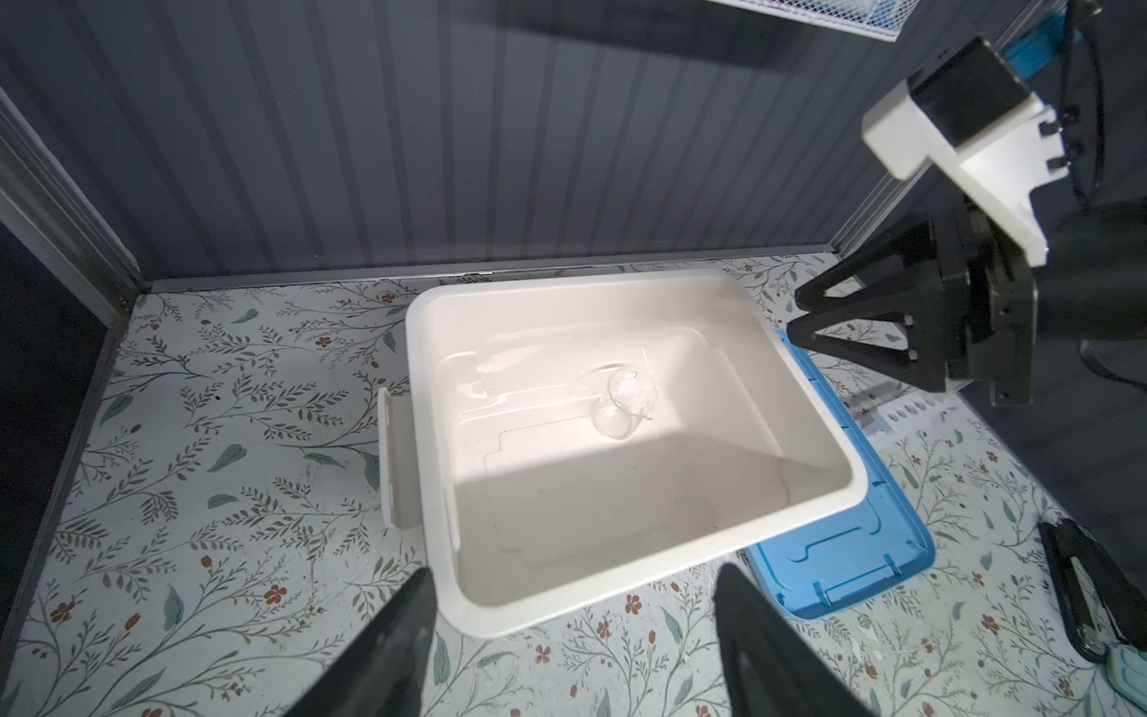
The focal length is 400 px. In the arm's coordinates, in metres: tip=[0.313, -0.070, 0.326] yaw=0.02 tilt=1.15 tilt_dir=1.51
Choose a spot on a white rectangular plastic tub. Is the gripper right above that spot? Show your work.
White rectangular plastic tub: at (563, 514)
Going straight down, the gripper lands at: (502, 676)
Error right in the picture ≈ 0.050 m
Error up in the picture ≈ 0.126 m
Picture right, in the arm's axes = (cos(yaw), sin(yaw)) = (cos(0.02), sin(0.02)) = (1.000, 0.020)
Picture up, in the arm's axes = (-sin(yaw), cos(yaw)) = (-0.020, 1.000)
Move = error right × picture right + error up × picture up = 0.050 × (1.000, 0.020) + 0.126 × (-0.020, 1.000) = (0.047, 0.127) m
Goal = tip + move = (0.313, -0.070) + (0.047, 0.127) = (0.360, 0.057) m
Length of the move = √(0.047² + 0.127²) = 0.135 m
Lined up (within 0.02 m)? 0.135 ≥ 0.02, so no
